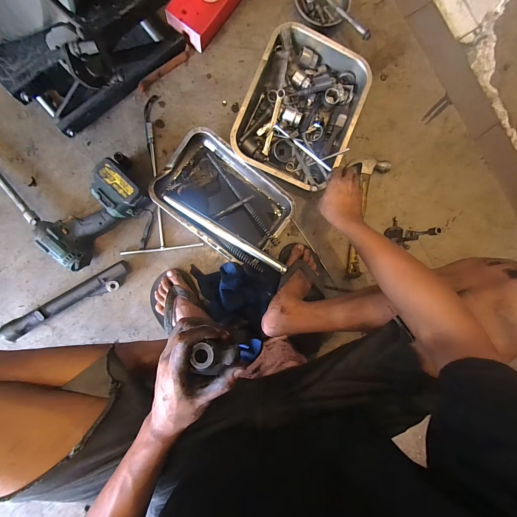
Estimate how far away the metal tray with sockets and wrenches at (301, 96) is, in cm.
61.9
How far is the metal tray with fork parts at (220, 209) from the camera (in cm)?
60.4
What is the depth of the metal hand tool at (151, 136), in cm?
60.2
